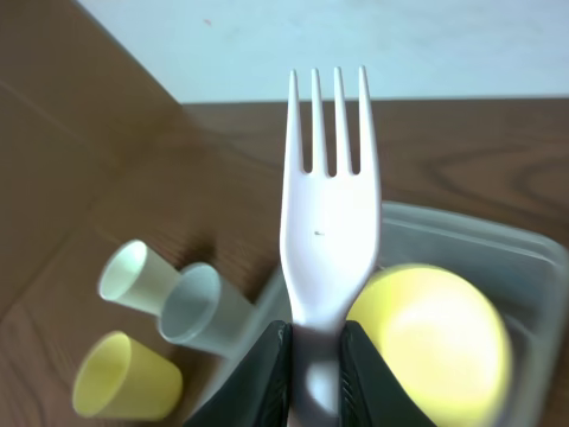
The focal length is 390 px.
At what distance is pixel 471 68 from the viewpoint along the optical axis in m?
0.373

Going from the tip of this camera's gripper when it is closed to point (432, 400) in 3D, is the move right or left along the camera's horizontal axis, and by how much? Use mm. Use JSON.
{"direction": "right", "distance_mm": 89}

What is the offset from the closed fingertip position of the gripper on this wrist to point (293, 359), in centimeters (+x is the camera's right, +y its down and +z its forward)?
(-0.5, -0.6, -1.9)

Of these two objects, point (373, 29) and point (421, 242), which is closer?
point (421, 242)

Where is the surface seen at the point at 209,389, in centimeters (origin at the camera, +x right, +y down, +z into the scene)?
(-7.7, 18.2, 40.4)

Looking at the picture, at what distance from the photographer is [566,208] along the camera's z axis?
296 mm

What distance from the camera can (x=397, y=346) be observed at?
275mm

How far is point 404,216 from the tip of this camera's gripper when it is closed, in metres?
0.191

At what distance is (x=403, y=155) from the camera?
0.427 m

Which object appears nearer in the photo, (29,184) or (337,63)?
(337,63)

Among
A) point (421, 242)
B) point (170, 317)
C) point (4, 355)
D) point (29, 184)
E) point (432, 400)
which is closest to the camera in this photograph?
point (432, 400)

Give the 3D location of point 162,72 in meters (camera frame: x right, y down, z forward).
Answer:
(-0.257, -0.299, 0.836)

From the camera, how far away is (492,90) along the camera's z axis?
1.257 ft

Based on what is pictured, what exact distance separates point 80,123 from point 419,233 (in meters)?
0.787

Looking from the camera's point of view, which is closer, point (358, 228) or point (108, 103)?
point (358, 228)

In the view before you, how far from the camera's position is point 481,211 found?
33.8 cm

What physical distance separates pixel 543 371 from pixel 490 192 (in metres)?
0.159

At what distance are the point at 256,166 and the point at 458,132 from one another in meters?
0.294

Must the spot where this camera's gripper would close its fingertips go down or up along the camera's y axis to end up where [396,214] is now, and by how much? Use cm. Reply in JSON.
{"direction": "up", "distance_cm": 3.4}

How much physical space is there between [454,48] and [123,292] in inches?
17.16

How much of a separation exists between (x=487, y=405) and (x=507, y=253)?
3.39 inches

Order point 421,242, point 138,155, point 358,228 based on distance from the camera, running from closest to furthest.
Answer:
point 358,228 → point 421,242 → point 138,155

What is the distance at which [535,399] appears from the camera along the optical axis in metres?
0.241

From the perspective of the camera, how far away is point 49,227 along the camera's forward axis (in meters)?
0.831

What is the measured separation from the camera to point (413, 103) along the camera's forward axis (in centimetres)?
46.4

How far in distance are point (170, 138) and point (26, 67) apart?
280mm

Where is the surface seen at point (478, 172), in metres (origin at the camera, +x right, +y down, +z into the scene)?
(0.189, -0.040, 0.360)
